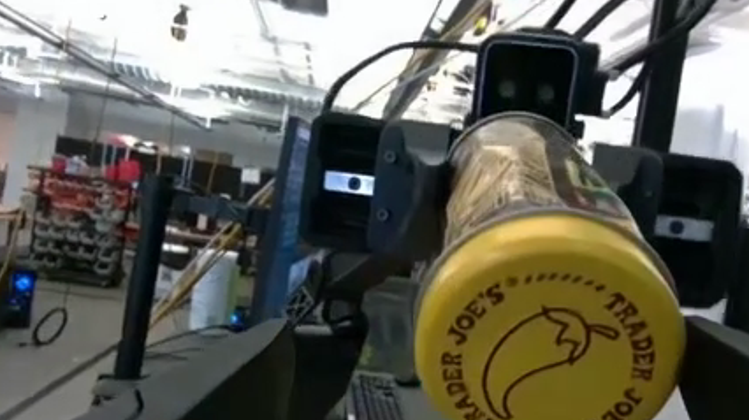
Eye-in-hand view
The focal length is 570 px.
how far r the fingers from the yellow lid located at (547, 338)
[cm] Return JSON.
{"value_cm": 1.5}

